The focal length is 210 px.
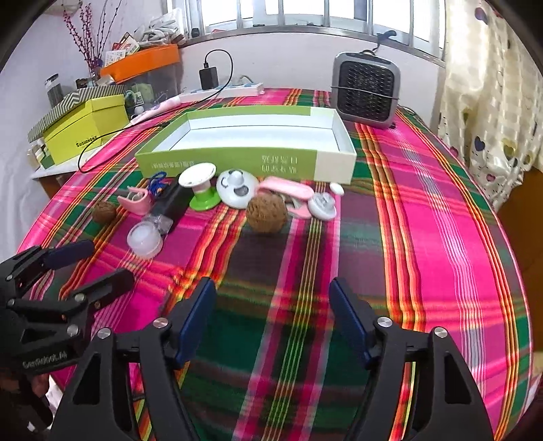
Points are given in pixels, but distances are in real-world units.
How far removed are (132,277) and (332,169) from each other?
193 mm

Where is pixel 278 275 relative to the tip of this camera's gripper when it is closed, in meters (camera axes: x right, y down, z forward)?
(0.004, -0.005, 0.007)

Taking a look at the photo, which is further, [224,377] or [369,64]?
[369,64]

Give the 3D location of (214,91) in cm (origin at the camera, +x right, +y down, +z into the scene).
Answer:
(-14.8, -36.6, 46.0)

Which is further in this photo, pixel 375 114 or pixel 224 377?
pixel 375 114

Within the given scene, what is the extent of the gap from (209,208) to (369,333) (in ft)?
0.521

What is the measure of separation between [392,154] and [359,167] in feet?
0.261

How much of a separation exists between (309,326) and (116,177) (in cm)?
31.3

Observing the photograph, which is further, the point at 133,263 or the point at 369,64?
the point at 369,64

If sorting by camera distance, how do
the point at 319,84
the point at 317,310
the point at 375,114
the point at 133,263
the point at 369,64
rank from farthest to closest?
1. the point at 319,84
2. the point at 375,114
3. the point at 369,64
4. the point at 133,263
5. the point at 317,310

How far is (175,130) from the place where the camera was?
27.2cm

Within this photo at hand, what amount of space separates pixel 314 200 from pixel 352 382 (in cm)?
12.9

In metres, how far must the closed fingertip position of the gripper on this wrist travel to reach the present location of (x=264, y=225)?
0.042

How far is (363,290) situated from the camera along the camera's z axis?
0.409 ft

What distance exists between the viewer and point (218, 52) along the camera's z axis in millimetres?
507

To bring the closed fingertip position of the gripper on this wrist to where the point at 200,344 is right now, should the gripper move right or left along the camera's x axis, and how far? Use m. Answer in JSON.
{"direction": "left", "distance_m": 0.042}

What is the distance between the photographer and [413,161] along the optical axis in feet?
0.774

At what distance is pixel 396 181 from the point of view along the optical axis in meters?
0.202

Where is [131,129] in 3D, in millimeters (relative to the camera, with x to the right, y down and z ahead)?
(-338, -238, 385)

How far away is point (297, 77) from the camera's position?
54.2 cm

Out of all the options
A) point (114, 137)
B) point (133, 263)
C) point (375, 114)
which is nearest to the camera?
point (133, 263)

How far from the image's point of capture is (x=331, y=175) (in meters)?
0.190

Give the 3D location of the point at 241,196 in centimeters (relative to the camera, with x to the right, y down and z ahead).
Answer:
(-2.4, -2.6, 17.0)

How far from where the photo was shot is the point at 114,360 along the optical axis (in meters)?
0.047

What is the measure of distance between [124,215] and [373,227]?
24.3 cm

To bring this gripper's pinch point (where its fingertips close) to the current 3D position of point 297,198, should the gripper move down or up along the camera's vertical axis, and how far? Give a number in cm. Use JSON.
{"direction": "up", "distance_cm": 5.9}

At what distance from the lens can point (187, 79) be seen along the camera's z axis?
1.942 feet
